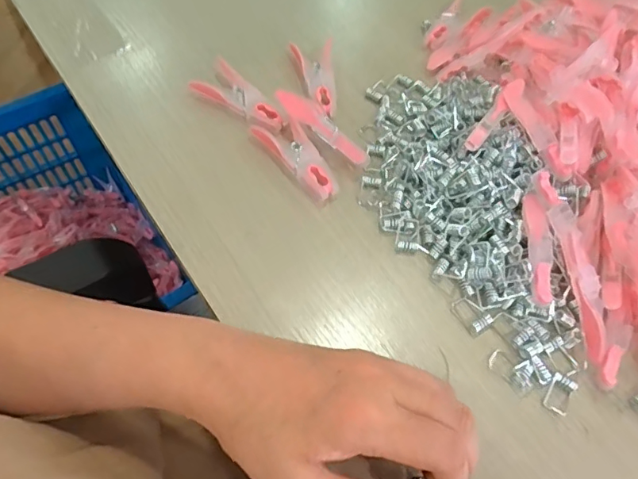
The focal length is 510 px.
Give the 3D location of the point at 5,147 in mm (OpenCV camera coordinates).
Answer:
(-488, -144, 791)

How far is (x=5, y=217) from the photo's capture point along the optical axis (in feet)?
2.655

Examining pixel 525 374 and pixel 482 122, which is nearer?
pixel 525 374

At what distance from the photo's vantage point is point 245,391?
0.750ft

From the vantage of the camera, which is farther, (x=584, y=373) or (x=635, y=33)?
(x=635, y=33)

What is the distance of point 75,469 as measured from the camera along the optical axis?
239 millimetres

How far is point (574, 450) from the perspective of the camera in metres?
0.274

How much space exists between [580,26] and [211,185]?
348mm

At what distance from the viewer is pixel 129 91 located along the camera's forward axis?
0.377 metres

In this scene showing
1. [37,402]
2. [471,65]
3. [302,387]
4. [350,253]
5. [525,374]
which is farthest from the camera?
[471,65]

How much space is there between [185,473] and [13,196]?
689mm

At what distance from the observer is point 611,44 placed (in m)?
0.393

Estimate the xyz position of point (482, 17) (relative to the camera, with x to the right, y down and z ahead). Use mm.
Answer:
(145, -197, 451)

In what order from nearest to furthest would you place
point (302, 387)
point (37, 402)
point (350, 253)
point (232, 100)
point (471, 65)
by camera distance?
point (302, 387) → point (37, 402) → point (350, 253) → point (232, 100) → point (471, 65)

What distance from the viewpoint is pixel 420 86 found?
40.0 centimetres

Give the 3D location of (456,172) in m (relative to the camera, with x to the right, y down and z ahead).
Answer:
(0.092, -0.045, 0.339)

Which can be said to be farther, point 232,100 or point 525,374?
point 232,100

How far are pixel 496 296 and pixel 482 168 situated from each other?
0.088 metres

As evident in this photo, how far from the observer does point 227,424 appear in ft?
0.746

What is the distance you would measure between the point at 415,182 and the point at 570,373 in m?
0.151

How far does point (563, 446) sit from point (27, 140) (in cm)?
83.9

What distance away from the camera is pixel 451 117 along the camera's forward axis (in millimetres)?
376

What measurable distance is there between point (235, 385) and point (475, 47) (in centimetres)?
32.7
